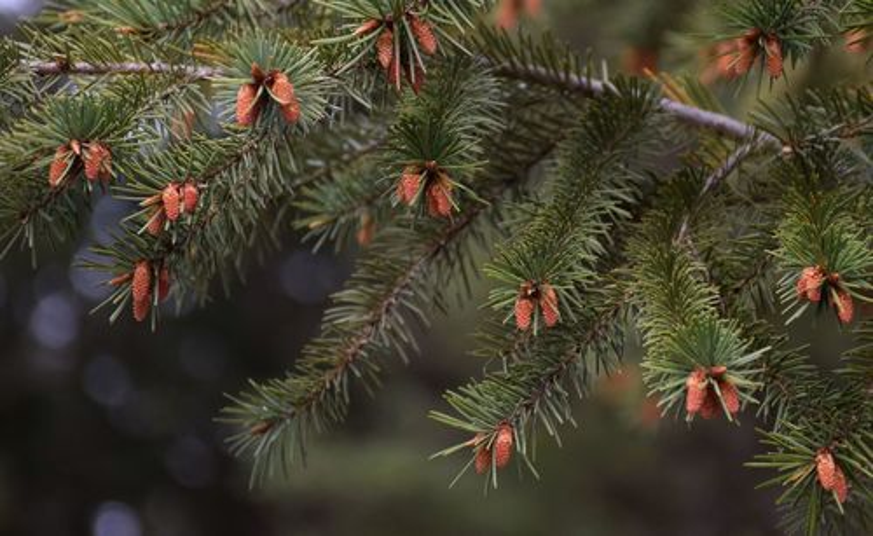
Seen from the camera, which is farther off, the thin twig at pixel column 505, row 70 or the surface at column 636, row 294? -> The thin twig at pixel column 505, row 70
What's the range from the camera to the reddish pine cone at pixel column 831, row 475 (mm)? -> 473 millimetres
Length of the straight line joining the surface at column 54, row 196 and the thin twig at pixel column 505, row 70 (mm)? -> 180 millimetres
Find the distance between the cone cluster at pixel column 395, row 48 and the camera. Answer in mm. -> 513 millimetres
